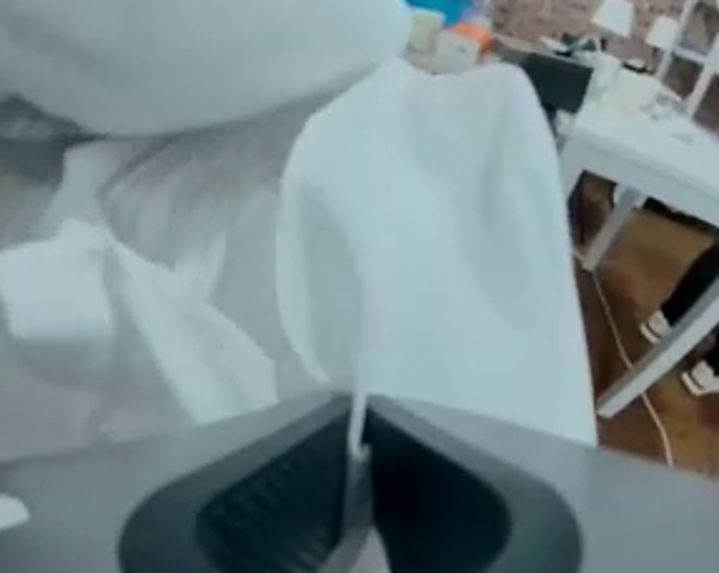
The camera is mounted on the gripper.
Please report the distance between the lens and point [655, 8]. Answer in meters.
=> 1.68 metres, roughly.
I want to know how far point [600, 101] is from the camera. Answer in meters.
=> Its depth is about 0.76 metres.
what depth is point [647, 451] at
Answer in meters.
=> Depth: 1.04 metres.
Which is the more distant of point [687, 176] and point [655, 221]?
=> Point [655, 221], it's more distant.
Say the depth of point [670, 321]. Answer in meters.
=> 1.27 metres from the camera.
